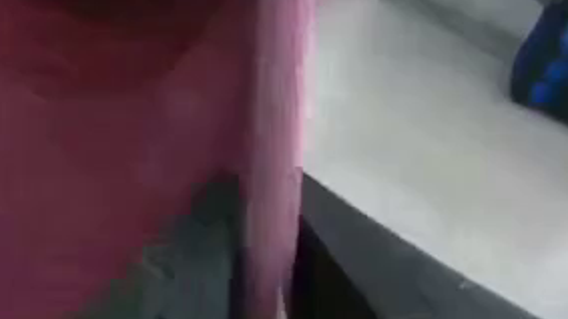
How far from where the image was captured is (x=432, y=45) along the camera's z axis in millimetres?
2751

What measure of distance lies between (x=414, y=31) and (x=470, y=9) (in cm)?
44.2

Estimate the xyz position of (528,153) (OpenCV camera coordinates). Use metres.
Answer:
(0.809, -0.028, 2.301)

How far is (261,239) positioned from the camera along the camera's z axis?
3.55 inches

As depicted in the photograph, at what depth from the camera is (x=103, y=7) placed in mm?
160

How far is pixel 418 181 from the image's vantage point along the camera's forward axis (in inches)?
80.84

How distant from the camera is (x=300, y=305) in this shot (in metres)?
0.095

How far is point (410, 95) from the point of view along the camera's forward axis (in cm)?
241.0

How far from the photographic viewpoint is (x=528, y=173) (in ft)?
7.249

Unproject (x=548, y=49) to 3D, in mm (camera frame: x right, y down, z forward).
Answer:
(947, -405, 2449)

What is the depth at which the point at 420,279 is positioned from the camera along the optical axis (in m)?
0.073

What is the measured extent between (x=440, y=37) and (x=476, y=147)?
2.377 feet

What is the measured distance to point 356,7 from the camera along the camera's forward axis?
112.54 inches

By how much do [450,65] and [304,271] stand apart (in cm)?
266.8

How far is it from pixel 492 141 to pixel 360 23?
777 millimetres

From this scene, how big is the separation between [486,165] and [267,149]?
2.201m

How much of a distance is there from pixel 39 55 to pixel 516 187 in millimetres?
2126

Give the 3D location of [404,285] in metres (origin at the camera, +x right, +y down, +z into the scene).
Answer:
(0.012, 0.013, 0.071)
